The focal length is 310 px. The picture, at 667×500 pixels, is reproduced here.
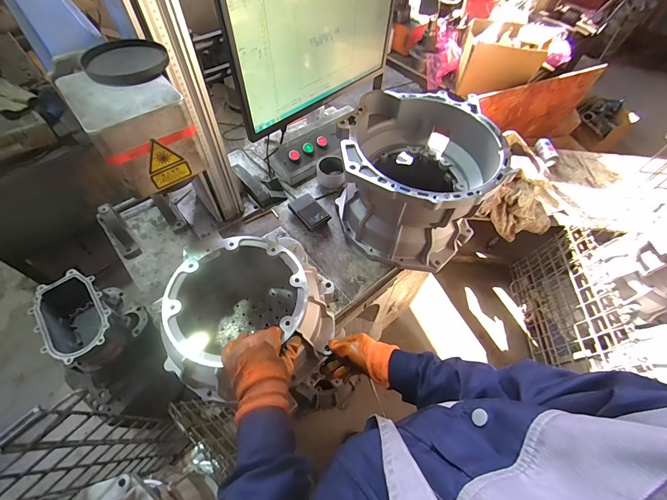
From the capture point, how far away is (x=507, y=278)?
163.7 centimetres

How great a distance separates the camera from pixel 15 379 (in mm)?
1278

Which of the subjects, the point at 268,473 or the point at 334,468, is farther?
the point at 268,473

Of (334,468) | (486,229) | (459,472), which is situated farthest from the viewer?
(486,229)

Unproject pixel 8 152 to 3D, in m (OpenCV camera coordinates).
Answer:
(-1.111, -0.332, 1.053)

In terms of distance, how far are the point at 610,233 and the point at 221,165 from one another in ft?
5.052

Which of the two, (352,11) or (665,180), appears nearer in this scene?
(352,11)

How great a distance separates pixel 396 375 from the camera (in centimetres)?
49.6

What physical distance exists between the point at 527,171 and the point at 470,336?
810mm

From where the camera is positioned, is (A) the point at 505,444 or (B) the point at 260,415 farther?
(B) the point at 260,415

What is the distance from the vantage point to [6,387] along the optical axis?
4.135ft

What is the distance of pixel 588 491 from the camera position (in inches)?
7.14

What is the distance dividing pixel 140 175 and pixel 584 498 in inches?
18.32

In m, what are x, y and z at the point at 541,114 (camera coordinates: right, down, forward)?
(1.287, -0.839, 1.900)

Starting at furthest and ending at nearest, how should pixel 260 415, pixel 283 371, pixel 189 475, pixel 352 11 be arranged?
pixel 189 475 → pixel 352 11 → pixel 283 371 → pixel 260 415

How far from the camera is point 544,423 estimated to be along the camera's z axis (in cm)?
21.8

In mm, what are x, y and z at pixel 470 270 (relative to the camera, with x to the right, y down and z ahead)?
(768, 116, 1726)

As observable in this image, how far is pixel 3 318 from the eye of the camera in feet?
4.623

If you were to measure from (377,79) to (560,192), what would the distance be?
4.740ft

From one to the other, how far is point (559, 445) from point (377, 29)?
0.825m

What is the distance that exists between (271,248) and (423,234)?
12.99 inches

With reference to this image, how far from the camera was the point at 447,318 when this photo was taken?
1630 mm

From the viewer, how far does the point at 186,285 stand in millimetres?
644
